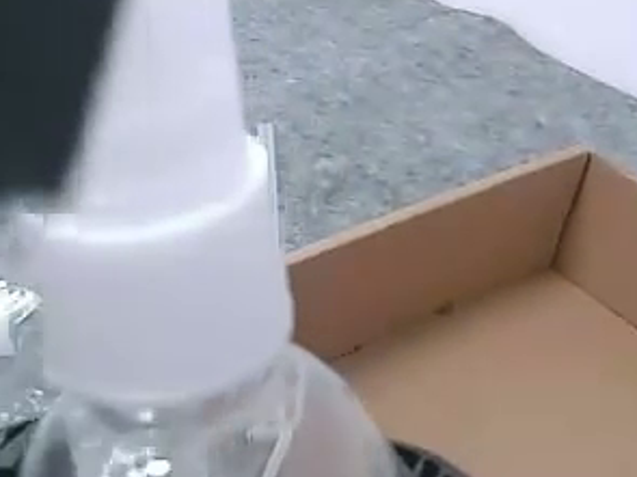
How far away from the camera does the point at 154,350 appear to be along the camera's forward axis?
89 millimetres

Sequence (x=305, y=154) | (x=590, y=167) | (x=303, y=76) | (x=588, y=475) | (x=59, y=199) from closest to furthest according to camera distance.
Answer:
(x=59, y=199)
(x=588, y=475)
(x=590, y=167)
(x=305, y=154)
(x=303, y=76)

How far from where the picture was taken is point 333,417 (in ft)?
0.344

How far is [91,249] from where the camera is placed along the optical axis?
0.083m

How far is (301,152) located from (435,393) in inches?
5.53

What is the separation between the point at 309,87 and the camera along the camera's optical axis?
0.460m

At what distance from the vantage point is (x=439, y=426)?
305mm

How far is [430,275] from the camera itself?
329 mm

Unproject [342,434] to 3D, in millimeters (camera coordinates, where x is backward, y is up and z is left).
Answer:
(-105, -21, -3)

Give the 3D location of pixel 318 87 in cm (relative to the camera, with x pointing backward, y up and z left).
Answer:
(-46.1, 7.1, 0.0)

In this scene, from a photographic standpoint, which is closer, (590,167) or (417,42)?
(590,167)

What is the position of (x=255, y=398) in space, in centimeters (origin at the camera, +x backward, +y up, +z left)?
(-9.9, -1.6, 0.6)

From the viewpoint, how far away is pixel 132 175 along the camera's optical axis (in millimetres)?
82

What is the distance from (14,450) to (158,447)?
26mm

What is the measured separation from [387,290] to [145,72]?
9.51 inches

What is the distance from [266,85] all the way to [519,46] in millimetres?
155

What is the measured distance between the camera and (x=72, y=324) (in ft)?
0.288

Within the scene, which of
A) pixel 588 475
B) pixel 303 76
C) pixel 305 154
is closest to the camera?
pixel 588 475

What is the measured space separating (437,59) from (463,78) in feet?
0.062

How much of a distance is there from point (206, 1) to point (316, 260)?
20.5 cm

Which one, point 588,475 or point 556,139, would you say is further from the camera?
point 556,139

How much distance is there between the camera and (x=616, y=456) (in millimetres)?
308

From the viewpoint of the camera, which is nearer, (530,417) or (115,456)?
(115,456)
